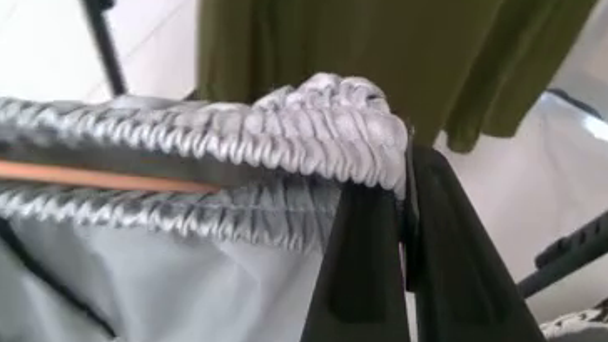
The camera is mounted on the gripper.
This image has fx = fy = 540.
<question>Estimate the distance between the camera and the surface at column 480, row 37. Measure in feet. Round it.</question>
<answer>2ft</answer>
<question>how far the surface at column 299, row 25 from the surface at column 550, row 194
Measure in feet. Round it.</question>
<answer>4ft</answer>
<question>Tell me if the surface at column 513, row 201 is nearer to the camera than 9ft.</question>
<answer>yep</answer>
<question>Can you tell how far the surface at column 510, row 196 is from the camera, in feet? Round it.</question>
<answer>4ft</answer>
<question>What's the as-the-crow-flies distance from the surface at column 552, row 135 to the surface at column 480, row 37, in feet? Round it.</question>
<answer>3ft</answer>
